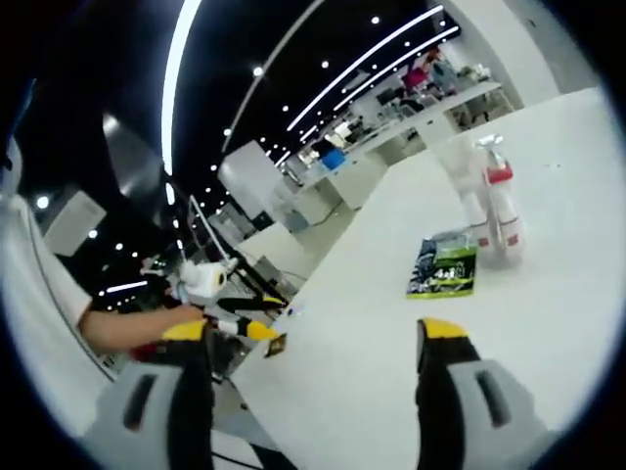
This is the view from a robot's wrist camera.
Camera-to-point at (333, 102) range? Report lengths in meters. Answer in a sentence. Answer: The depth of the point at (333, 102) is 4.44 m.
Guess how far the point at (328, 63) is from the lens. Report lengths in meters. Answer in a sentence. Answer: The point at (328, 63) lies at roughly 3.15 m from the camera.
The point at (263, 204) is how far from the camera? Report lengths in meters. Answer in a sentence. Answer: Measured from the camera, the point at (263, 204) is 4.18 m away.
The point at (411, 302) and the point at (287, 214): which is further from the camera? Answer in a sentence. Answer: Of the point at (411, 302) and the point at (287, 214), the one with the larger depth is the point at (287, 214).
